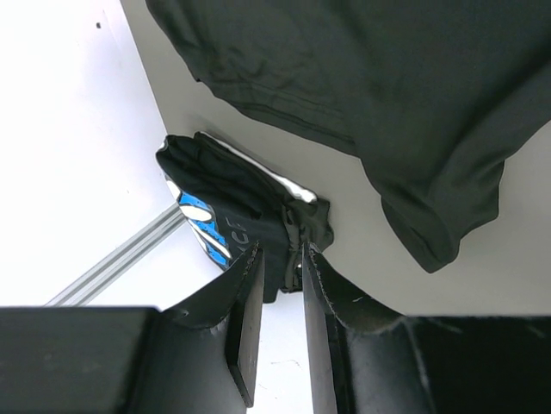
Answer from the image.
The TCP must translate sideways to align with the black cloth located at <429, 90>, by 10cm to the right.
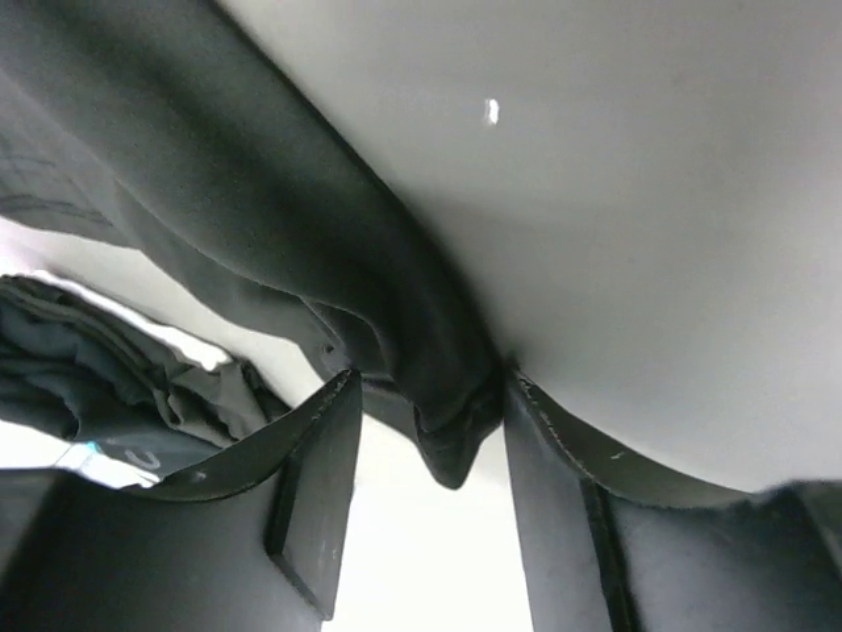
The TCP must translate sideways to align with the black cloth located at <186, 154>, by 5cm to the left.
